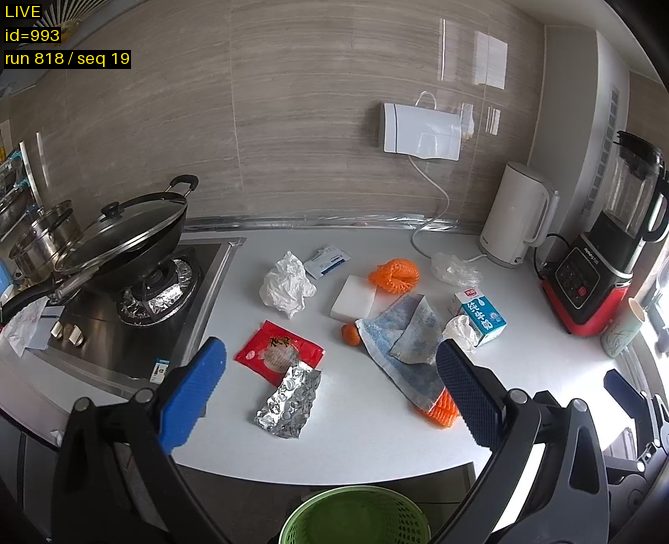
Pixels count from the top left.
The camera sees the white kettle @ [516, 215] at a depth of 49 cm.
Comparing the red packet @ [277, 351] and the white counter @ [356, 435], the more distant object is the red packet.
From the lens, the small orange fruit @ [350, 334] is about 40 cm away.
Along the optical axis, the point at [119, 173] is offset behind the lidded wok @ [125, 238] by 23 cm.
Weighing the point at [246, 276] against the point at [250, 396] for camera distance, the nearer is the point at [250, 396].
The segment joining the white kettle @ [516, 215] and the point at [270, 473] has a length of 69 cm.
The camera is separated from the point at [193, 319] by 42 cm.
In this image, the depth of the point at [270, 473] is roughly 25 cm.
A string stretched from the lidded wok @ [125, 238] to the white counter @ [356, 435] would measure 44 cm.
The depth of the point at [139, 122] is 44 cm.
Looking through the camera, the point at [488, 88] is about 42 cm away.
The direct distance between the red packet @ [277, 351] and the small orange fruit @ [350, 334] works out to 12 cm.
